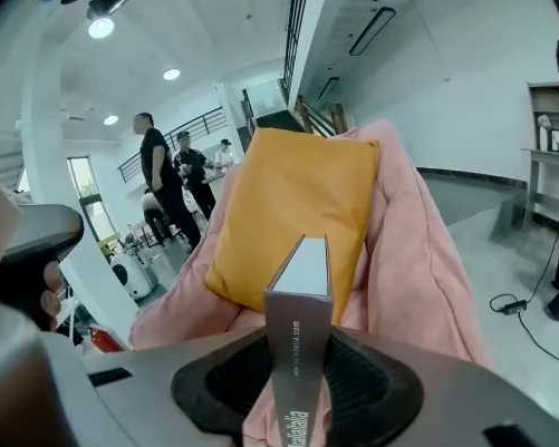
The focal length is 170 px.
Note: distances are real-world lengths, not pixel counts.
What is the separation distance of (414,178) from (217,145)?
6680mm

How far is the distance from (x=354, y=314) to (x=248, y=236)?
294mm

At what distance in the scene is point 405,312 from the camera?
0.153 meters

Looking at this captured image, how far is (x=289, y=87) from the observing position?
462.1 centimetres

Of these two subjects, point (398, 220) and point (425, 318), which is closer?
point (425, 318)

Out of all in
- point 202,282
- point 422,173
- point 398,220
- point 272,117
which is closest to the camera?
point 398,220

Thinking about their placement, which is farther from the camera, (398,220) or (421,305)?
(398,220)

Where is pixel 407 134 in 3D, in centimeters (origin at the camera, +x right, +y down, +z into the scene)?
(212.0, -160.3, 227.2)

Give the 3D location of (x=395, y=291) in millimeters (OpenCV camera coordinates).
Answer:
(155, 89, 183)

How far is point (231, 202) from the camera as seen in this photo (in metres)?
0.417

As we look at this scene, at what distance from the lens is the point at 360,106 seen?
327.4cm

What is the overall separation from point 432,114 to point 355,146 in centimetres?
267.8

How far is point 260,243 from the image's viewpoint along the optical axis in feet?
1.202

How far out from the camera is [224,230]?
40.6 centimetres

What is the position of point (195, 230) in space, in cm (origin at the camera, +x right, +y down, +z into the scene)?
(-91.3, 5.8, 177.2)

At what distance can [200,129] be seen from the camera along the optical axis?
5.794 m

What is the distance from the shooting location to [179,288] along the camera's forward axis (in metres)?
0.375

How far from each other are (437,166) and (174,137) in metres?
7.871

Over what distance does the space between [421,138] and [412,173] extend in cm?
287.7

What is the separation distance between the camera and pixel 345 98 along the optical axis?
12.376ft

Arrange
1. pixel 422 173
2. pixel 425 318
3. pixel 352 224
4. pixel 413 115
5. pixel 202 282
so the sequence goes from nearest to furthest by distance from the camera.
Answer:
pixel 425 318, pixel 352 224, pixel 202 282, pixel 413 115, pixel 422 173

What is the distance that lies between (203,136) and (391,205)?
7.036 metres

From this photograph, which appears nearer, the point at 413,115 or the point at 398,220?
the point at 398,220
